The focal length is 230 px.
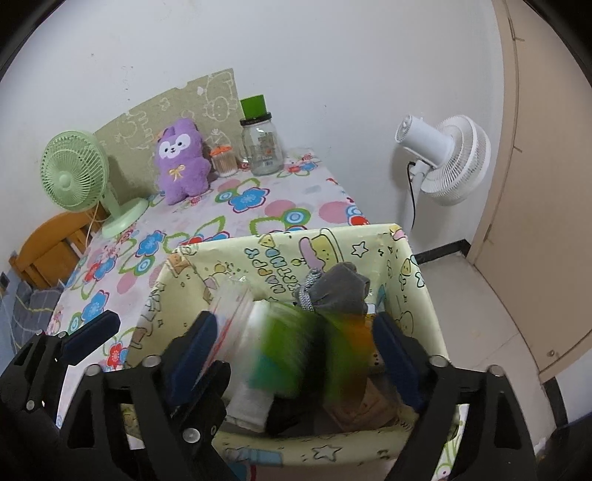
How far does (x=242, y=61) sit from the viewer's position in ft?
1.382

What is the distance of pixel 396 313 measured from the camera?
14.8 cm

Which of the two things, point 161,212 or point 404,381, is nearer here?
point 404,381

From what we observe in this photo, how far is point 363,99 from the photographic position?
53.7 cm

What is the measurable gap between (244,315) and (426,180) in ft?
2.107

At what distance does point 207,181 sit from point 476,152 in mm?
675

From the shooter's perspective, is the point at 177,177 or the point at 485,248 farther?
the point at 485,248

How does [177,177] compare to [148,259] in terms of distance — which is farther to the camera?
[177,177]

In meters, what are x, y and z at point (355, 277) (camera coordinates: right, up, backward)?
(0.044, -0.017, -0.158)

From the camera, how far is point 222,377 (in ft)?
0.312

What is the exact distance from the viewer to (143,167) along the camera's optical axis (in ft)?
1.789

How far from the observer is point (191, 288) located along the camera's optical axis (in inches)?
7.70

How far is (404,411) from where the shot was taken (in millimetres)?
113

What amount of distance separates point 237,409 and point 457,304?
1.192 m

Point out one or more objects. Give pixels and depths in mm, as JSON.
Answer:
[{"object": "grey cloth", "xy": [340, 289], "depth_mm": 156}, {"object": "yellow cartoon-print box", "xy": [426, 296], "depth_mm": 116}, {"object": "purple plush", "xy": [181, 163], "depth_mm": 465}]

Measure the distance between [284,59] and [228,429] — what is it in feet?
2.308

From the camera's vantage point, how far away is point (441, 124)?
0.503 m

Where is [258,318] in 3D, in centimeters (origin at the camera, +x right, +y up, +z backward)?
(-2.8, -4.9, -16.9)
